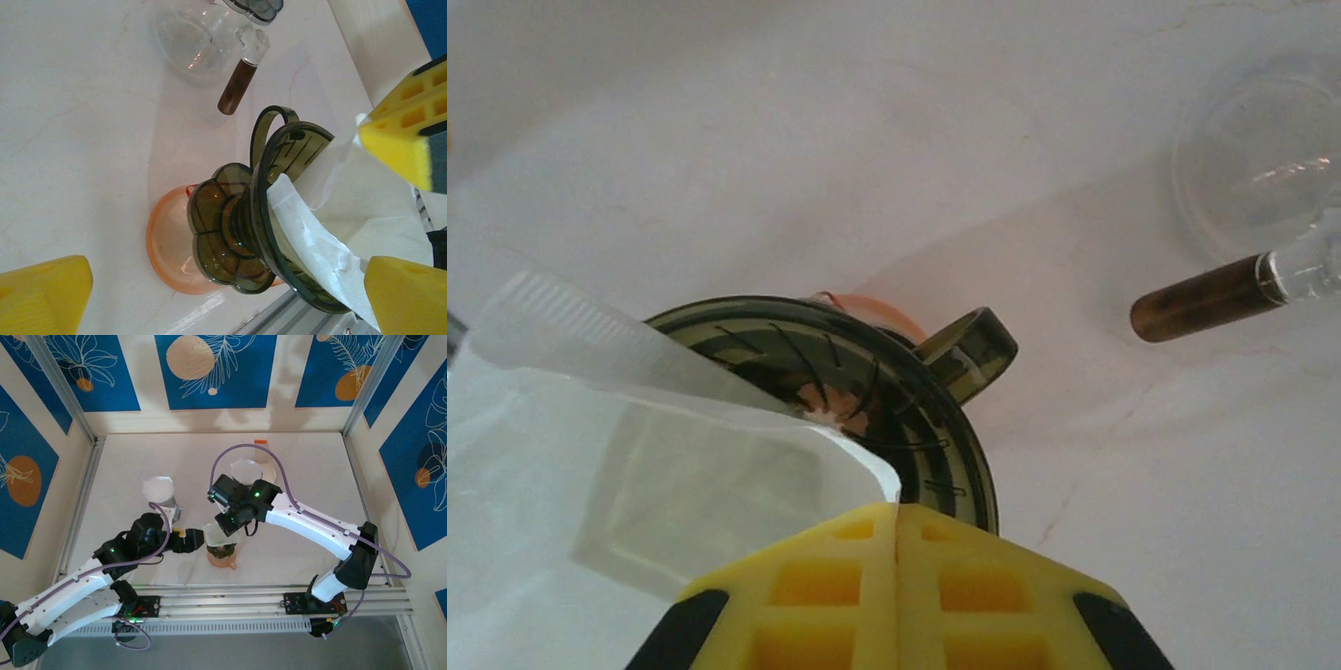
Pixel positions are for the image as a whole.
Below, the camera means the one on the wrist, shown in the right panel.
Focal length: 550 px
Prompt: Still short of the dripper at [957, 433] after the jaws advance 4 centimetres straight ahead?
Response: no

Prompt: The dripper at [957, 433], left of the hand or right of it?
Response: Right, no doubt.

